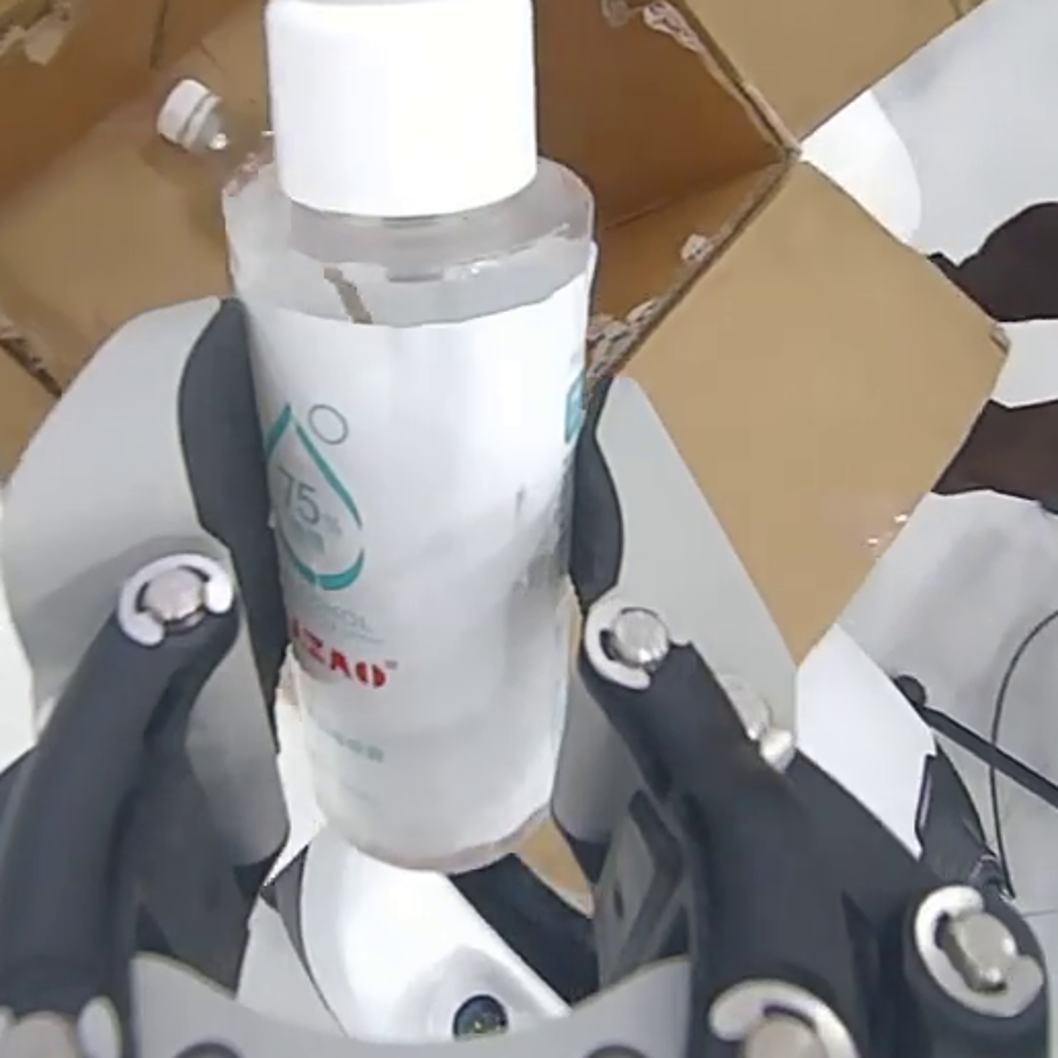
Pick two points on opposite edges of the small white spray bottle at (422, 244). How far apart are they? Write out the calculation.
True size ≈ 3.8 cm
Edges: (232, 265), (590, 226)
Apparent size = √((590 − 232)² + (265 − 226)²) = 360 px
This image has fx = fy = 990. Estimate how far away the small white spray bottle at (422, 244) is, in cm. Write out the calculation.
Depth = focal length × true size / apparent size = 990 × 3.8 / 360 = 10.4 cm
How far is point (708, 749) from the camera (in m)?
0.081
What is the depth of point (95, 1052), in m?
0.058
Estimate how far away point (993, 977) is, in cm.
6.7
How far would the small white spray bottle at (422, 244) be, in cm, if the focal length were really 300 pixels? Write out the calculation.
Depth = focal length × true size / apparent size = 300 × 3.8 / 360 = 3.2 cm
